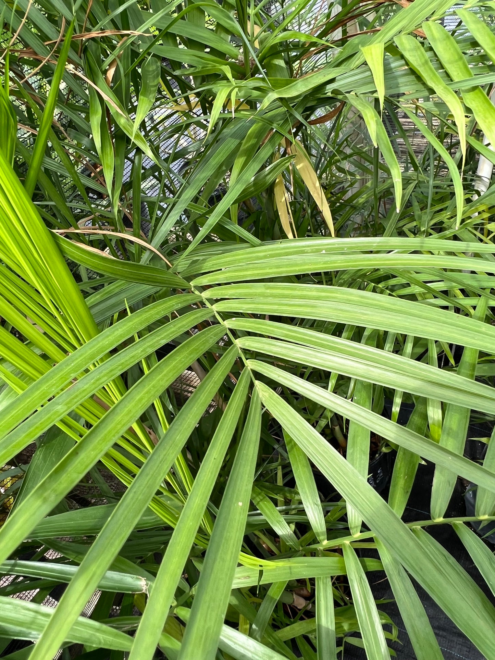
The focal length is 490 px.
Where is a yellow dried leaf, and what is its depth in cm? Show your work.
Location: (312, 183)
Endpoints: (294, 142), (334, 235)
Apparent size = √((334 - 294)² + (235 - 142)²) = 101 px
Actual size ≈ 20.0 cm
Depth = focal length × actual size / apparent size = 490 × 20.0 / 101 = 97.0 cm
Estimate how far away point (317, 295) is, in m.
0.632
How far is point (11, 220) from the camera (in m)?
0.578
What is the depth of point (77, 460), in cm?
49.1
